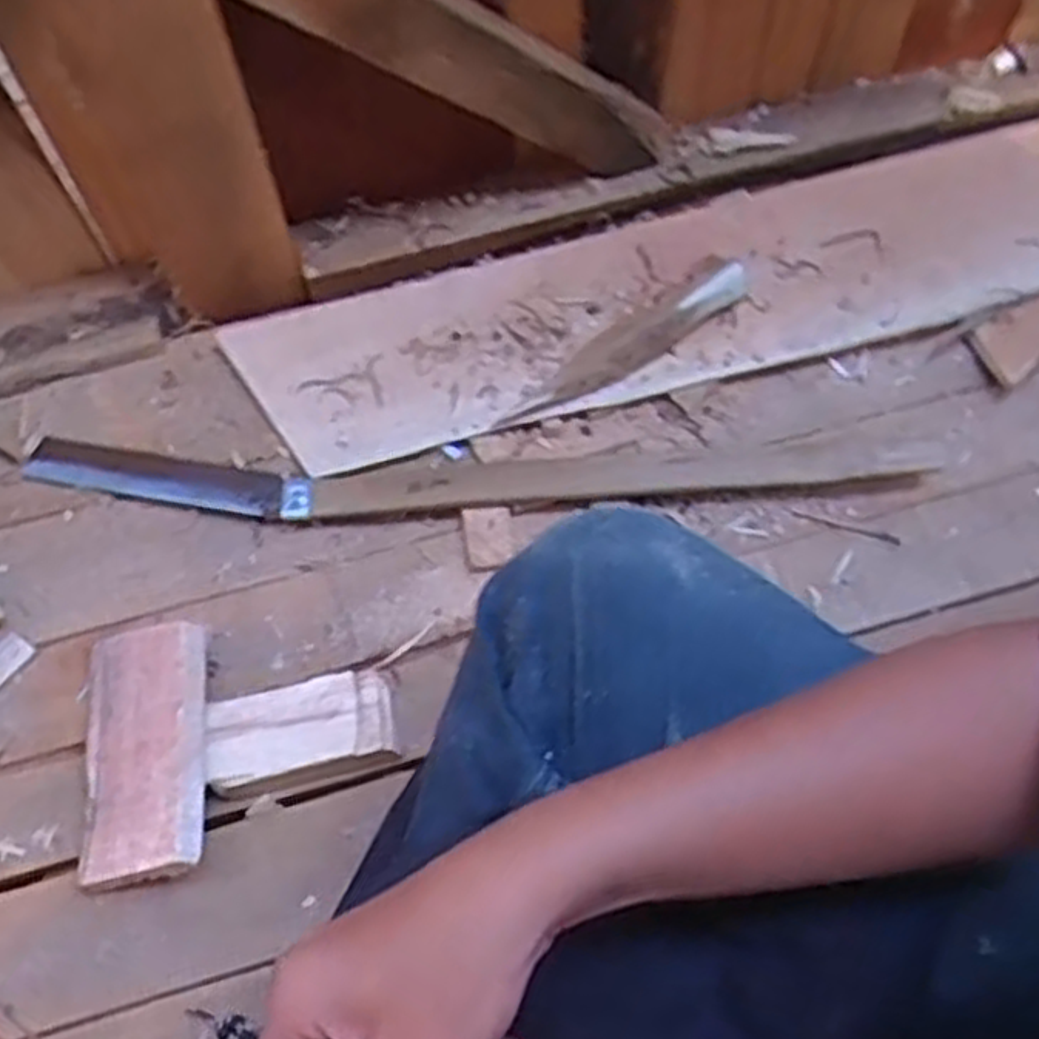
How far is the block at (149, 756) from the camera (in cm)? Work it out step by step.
Endpoints: (153, 625), (139, 885)
Real size ≈ 15.6 cm
Size in the image = √((153 − 139)² + (885 − 625)²) = 260 px
Focal length ≈ 1080 px
Depth = focal length × real size / size in the image = 1080 × 15.6 / 260 = 64.8 cm
